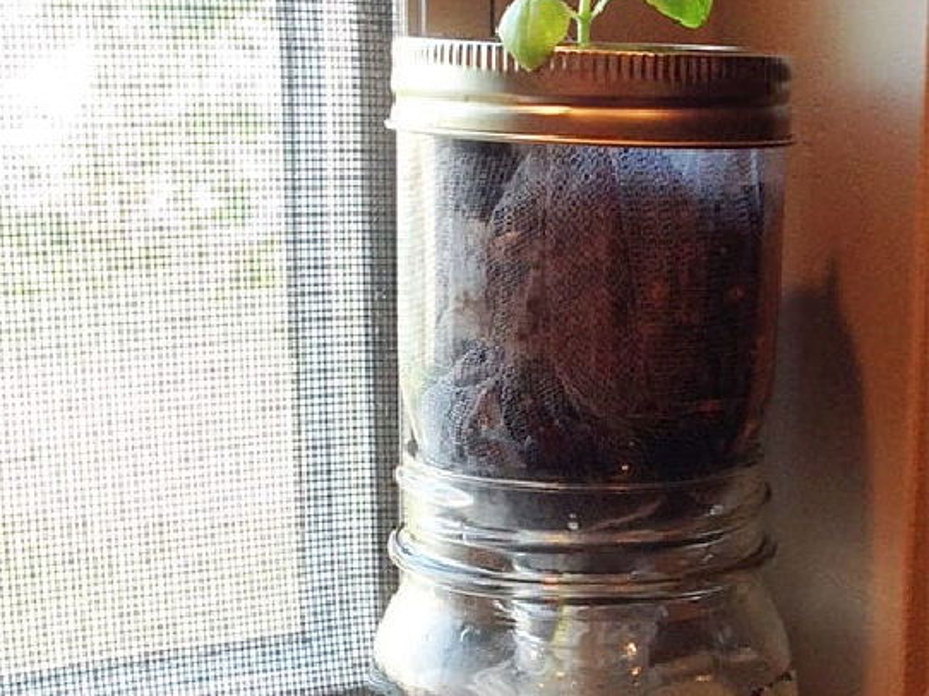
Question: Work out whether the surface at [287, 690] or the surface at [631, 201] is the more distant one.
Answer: the surface at [287, 690]

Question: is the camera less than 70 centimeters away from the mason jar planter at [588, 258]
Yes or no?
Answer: yes

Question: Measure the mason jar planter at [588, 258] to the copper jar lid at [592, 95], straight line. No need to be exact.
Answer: 3 centimeters

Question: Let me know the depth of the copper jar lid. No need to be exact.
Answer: 45 centimeters

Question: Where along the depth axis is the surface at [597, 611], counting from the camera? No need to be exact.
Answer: 48 centimeters

